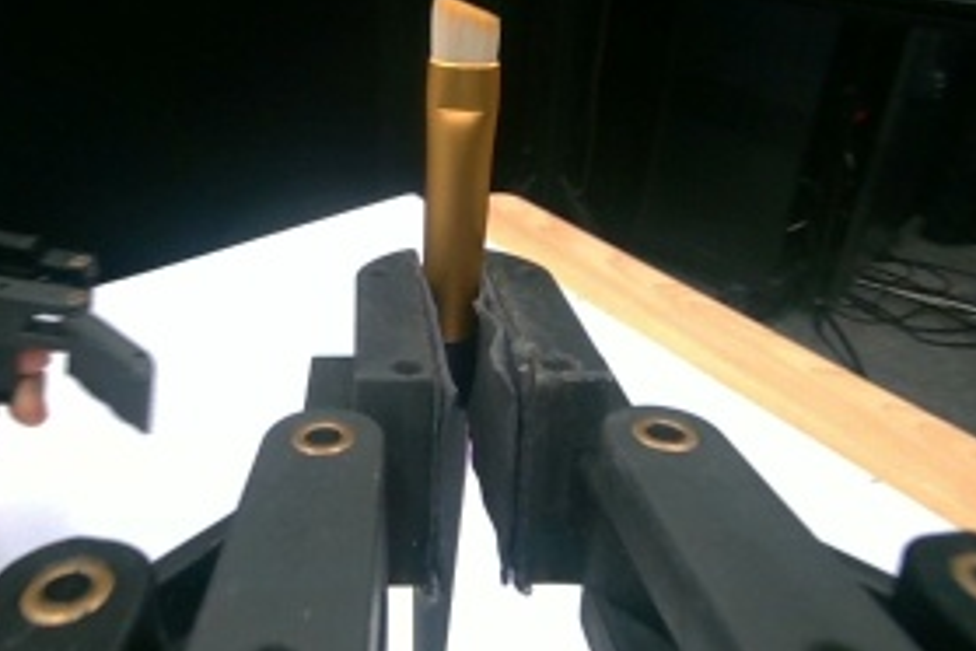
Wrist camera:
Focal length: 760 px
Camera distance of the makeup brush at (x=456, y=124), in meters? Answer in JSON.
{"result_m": 0.094}
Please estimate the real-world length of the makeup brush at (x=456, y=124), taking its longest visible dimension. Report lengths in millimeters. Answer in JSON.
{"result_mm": 45}
